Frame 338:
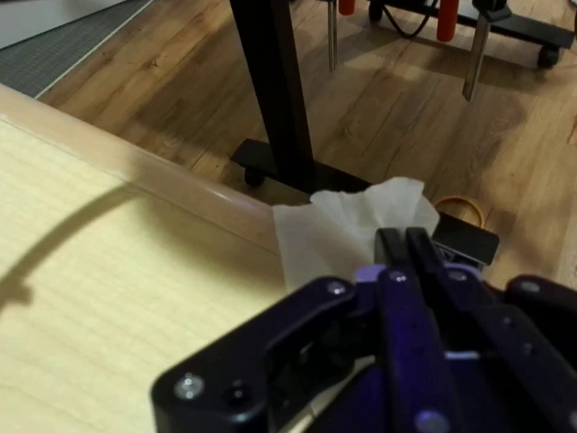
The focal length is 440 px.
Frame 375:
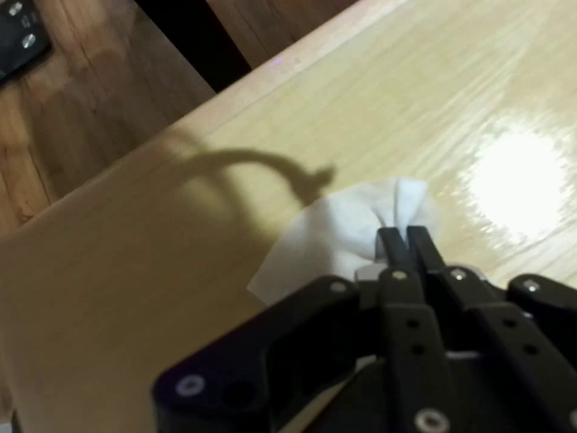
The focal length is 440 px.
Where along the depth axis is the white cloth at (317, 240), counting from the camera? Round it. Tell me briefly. I'd estimate 18 centimetres.
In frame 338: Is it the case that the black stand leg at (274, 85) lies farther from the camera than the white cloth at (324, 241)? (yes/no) yes
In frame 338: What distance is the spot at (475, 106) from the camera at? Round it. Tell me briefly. Roughly 121 centimetres.
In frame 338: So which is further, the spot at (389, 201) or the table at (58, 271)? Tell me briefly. Farther: the table at (58, 271)
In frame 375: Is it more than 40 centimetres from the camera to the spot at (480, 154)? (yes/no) no
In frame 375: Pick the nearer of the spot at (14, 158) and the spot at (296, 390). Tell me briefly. Pretty sure it's the spot at (296, 390).
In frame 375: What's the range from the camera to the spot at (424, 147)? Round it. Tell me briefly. 18 centimetres.
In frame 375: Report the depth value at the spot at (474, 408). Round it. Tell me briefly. Roughly 8 centimetres from the viewpoint.
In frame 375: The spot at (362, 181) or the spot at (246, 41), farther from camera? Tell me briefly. The more distant is the spot at (246, 41).
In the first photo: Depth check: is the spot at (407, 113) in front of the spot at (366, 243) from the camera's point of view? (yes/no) no
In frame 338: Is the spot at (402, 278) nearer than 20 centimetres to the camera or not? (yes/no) yes
